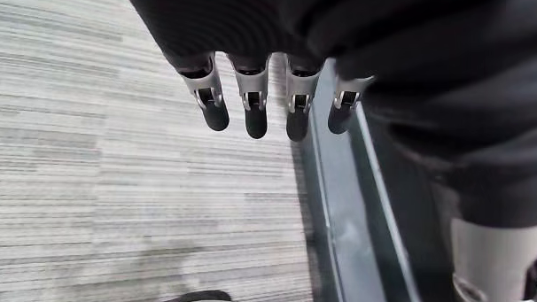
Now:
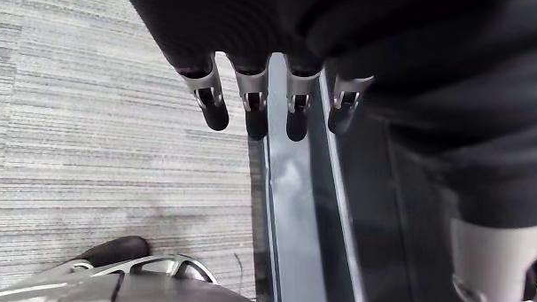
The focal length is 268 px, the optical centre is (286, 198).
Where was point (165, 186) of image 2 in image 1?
[230, 249]
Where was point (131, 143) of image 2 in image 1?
[199, 210]
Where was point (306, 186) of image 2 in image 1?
[365, 243]
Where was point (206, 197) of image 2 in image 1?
[267, 257]
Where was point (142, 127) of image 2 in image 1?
[208, 194]
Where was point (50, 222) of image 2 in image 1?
[132, 293]
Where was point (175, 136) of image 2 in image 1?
[236, 201]
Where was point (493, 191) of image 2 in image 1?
on the gripper
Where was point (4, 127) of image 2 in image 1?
[92, 205]
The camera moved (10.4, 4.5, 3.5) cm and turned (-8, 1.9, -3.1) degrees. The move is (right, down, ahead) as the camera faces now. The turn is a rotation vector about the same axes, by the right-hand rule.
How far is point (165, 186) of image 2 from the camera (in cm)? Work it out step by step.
In image 1: (230, 249)
Lens distortion: small
Without the rotation = (230, 249) rotated by (8, -1.9, 3.1) degrees = (220, 208)
Shift in x = 220 − 165 = 55 px
Pixels from centre = 220 − 286 = -66 px
Depth = (focal length × move right − pixels from centre × move ahead) ÷ shift = (268 × 10.4 − (-66) × 3.5) ÷ 55 = (2787.2 − (-231)) ÷ 55 = 3018.2 ÷ 55 = 54.9 cm
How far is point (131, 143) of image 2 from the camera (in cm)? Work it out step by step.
In image 1: (199, 210)
Lens distortion: small
Without the rotation = (199, 210) rotated by (8, -1.9, 3.1) degrees = (189, 167)
Shift in x = 189 − 131 = 58 px
Pixels from centre = 189 − 286 = -97 px
Depth = (focal length × move right − pixels from centre × move ahead) ÷ shift = (268 × 10.4 − (-97) × 3.5) ÷ 58 = (2787.2 − (-339.5)) ÷ 58 = 3126.7 ÷ 58 = 53.9 cm
